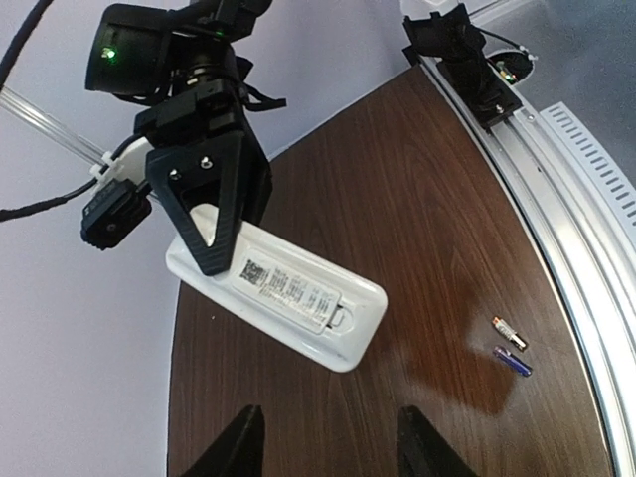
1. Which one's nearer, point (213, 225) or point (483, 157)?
Point (213, 225).
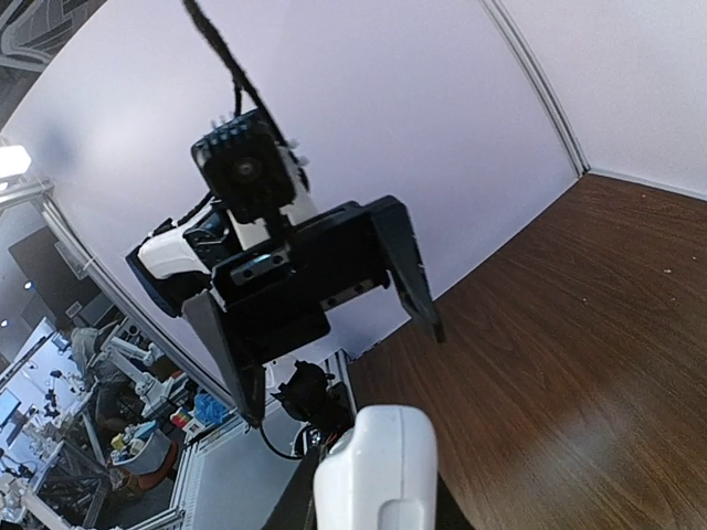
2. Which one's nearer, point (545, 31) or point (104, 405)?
Point (545, 31).
